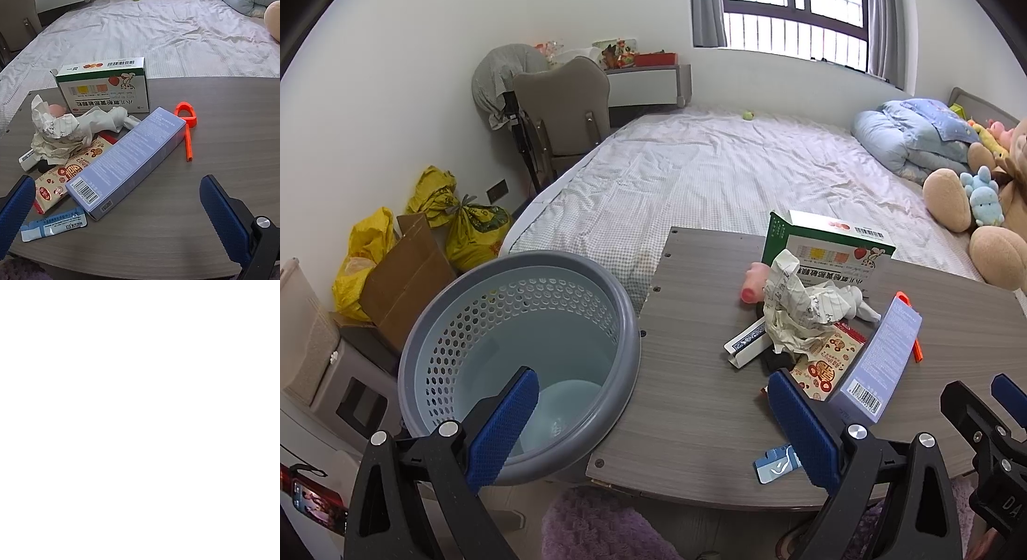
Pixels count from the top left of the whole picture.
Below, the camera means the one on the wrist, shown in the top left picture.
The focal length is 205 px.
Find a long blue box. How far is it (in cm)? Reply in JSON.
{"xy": [128, 160], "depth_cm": 21.3}
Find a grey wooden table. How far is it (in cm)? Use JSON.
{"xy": [266, 138], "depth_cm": 22.6}
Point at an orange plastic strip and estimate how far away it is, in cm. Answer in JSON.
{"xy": [188, 132], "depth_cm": 25.2}
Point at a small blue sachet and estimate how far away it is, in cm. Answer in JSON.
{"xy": [53, 226], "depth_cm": 20.1}
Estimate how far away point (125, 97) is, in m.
0.286
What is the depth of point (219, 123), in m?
0.262
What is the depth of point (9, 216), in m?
0.077
